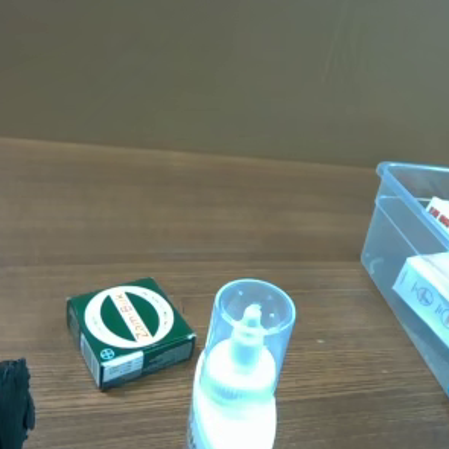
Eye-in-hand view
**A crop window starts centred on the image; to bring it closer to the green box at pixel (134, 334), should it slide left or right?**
left

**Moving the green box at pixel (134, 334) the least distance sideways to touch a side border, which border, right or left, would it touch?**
left

